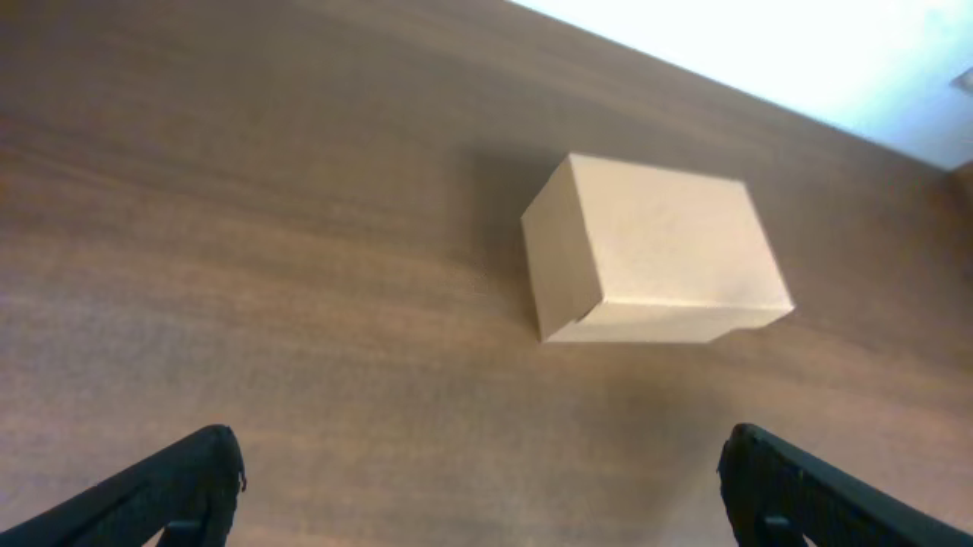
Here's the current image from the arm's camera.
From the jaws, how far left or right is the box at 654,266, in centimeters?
It's 13.1 centimeters right.
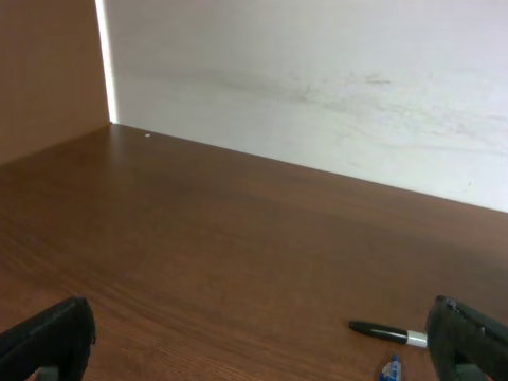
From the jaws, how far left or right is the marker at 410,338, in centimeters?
It's 13.1 centimeters right.
